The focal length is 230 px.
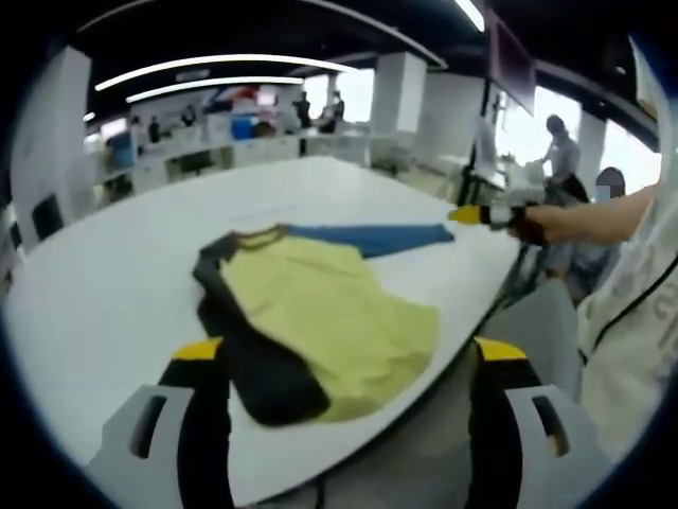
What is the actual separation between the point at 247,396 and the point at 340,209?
55.8cm

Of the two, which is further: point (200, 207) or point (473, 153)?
point (473, 153)

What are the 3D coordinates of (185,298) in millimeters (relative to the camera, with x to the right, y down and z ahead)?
(-281, 88, 311)

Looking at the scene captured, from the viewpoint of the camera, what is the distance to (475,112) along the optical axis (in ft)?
12.237

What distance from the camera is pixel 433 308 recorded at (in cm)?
35.6

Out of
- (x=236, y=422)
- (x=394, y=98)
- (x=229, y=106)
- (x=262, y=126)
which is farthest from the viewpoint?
(x=229, y=106)

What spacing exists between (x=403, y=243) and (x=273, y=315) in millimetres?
346

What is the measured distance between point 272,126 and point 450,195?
2.213 metres

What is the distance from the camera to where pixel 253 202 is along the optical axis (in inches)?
26.02

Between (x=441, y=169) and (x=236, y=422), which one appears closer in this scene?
(x=236, y=422)

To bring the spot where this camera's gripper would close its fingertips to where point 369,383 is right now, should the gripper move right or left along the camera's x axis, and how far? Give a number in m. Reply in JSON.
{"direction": "right", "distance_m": 0.028}

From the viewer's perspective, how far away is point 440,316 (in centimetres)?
34.4

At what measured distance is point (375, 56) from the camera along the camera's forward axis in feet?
12.720

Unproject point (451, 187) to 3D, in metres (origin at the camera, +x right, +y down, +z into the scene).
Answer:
(1.181, -0.688, 2.292)

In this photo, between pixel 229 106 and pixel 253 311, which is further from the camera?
pixel 229 106

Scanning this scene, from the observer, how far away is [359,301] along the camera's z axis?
0.357 m

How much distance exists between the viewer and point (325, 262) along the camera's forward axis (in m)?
0.434

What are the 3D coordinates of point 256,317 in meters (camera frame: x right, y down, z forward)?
(-0.125, 0.096, 0.283)

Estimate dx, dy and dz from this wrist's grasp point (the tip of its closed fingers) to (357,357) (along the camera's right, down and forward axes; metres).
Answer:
(0.016, 0.091, 0.141)

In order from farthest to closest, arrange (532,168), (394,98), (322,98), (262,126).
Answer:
(322,98), (394,98), (262,126), (532,168)

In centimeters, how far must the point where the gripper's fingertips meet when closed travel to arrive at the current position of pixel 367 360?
17.0

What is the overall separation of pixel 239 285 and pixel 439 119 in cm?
567.4

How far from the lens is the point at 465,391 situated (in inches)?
9.14

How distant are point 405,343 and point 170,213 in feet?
2.459

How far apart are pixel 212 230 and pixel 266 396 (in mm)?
450

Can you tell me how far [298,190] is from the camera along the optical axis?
2.543ft

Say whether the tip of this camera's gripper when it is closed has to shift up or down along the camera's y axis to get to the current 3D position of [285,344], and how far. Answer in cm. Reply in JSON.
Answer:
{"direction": "down", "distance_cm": 6.8}
